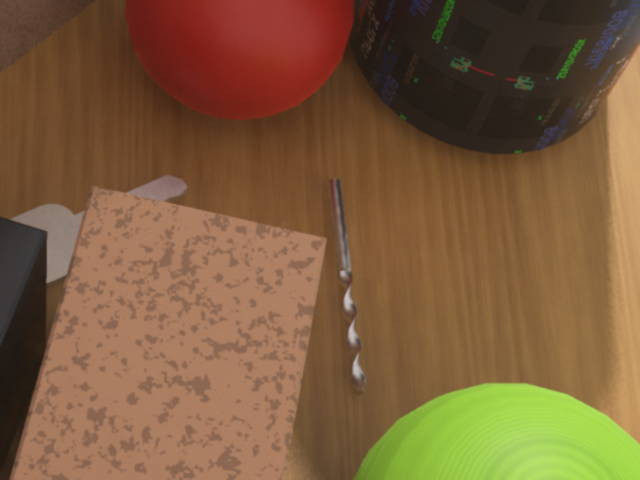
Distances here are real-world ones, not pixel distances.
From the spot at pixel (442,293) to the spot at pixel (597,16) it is 0.087 m.
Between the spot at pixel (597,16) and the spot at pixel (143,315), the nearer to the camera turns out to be the spot at pixel (143,315).
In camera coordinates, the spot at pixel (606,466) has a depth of 0.293 m.
